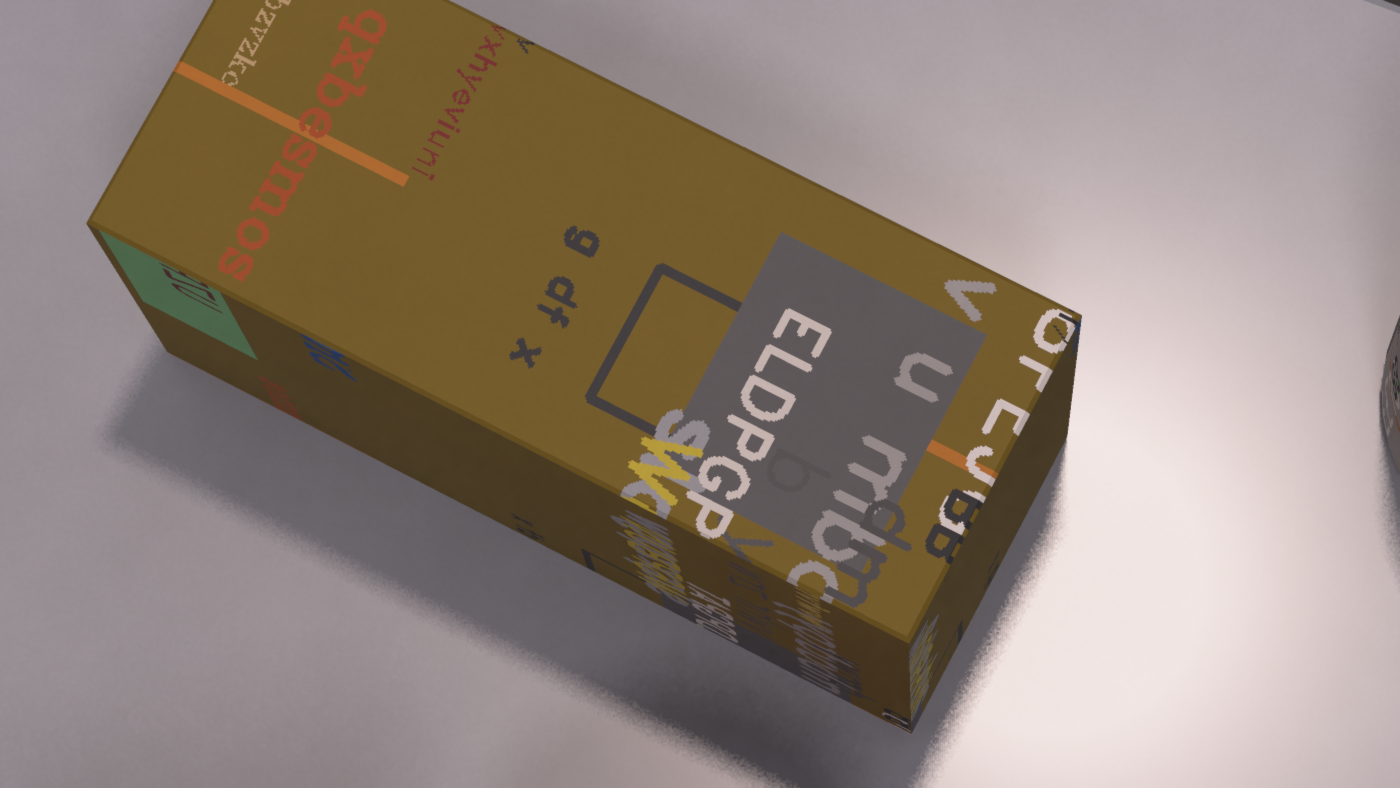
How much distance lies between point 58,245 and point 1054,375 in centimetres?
21.0

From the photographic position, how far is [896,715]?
2.963ft

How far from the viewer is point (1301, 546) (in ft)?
3.02

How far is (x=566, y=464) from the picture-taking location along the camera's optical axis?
2.736 ft

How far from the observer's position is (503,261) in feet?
2.76

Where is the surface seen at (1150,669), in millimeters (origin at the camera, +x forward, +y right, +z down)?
(917, 83, 51)

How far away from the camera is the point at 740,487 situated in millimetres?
831

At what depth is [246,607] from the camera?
927 mm

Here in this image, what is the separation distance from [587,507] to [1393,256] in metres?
0.17

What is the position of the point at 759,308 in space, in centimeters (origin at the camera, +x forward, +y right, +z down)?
(83.8, 1.0, -1.4)

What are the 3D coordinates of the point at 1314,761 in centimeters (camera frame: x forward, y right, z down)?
(91.2, 11.2, 6.7)

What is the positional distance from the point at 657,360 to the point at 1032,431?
0.07 m

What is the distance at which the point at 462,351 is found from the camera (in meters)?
0.84

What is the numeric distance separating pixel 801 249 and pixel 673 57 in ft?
0.38

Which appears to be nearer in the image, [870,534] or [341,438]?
[870,534]

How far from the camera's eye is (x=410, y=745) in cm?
92.0

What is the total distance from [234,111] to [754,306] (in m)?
0.10

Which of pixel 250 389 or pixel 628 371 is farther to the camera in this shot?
pixel 250 389

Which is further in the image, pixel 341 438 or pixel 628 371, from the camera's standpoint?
pixel 341 438

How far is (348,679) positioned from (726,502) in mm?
120

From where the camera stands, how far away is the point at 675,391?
2.742 ft
